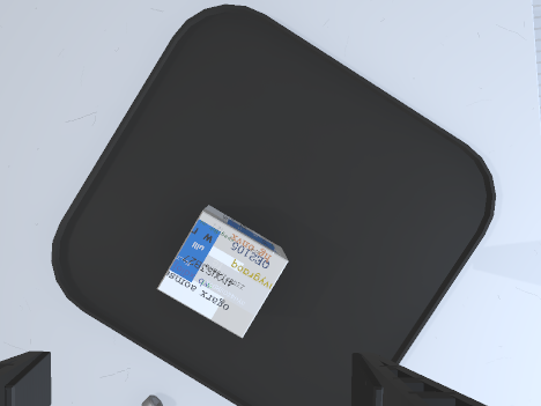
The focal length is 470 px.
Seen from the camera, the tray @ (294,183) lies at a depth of 36.1 centimeters.
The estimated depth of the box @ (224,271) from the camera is 30.3 centimeters.
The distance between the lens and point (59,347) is 36.1 centimeters.
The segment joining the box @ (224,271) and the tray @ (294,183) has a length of 9.6 centimeters.
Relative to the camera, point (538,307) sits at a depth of 38.1 centimeters.
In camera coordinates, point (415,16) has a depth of 36.1 centimeters.
